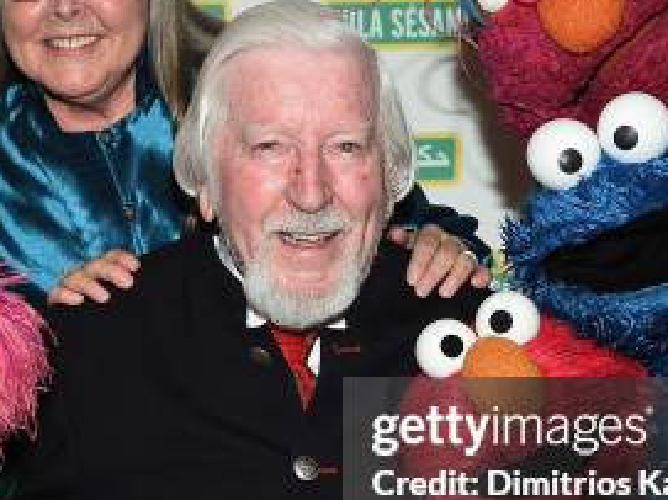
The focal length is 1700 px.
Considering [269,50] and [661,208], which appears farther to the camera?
[269,50]

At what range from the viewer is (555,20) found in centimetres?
200

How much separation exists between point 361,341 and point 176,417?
29 cm

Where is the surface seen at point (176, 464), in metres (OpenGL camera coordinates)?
(-0.22, -0.30, -2.37)

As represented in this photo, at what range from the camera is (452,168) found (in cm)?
377

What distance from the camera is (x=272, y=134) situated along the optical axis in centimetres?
239

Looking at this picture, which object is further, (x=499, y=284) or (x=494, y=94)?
(x=499, y=284)

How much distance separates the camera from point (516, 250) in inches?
81.3

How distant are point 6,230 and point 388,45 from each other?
1.10 meters

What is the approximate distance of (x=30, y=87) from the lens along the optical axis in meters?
3.05

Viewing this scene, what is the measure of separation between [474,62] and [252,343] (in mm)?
1384

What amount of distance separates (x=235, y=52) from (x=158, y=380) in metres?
0.49

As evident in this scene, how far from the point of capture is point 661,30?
2036mm

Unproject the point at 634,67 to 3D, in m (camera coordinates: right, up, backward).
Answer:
(0.35, 0.21, -2.03)

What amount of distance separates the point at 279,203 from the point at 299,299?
0.14 meters

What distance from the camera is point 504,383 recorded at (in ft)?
6.63

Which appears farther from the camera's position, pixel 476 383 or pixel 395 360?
pixel 395 360

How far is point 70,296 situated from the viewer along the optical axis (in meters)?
2.47

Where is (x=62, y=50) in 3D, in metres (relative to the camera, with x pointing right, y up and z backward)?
(-0.47, 0.35, -2.92)

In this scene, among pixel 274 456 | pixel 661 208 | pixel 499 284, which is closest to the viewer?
pixel 661 208

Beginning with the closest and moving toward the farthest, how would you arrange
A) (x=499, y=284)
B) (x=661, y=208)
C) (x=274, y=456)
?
(x=661, y=208) → (x=274, y=456) → (x=499, y=284)

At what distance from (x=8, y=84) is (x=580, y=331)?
4.57 ft

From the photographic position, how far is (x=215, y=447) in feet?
7.78
